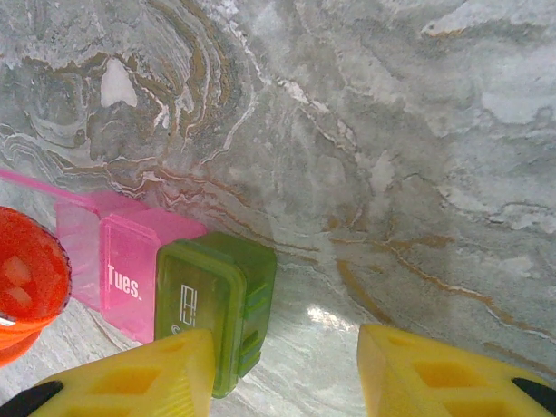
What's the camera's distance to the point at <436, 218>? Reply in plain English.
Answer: The range from the camera to the point at <436, 218> is 0.08 m.
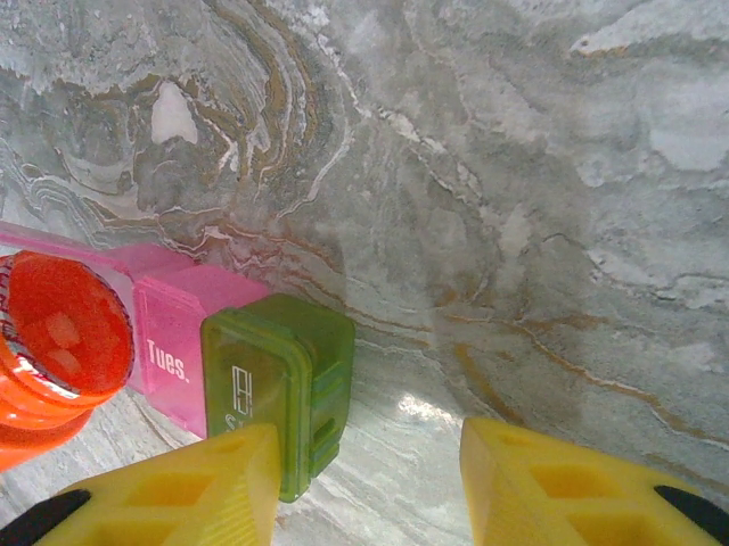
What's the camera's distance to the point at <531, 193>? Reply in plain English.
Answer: The range from the camera to the point at <531, 193> is 0.08 m.
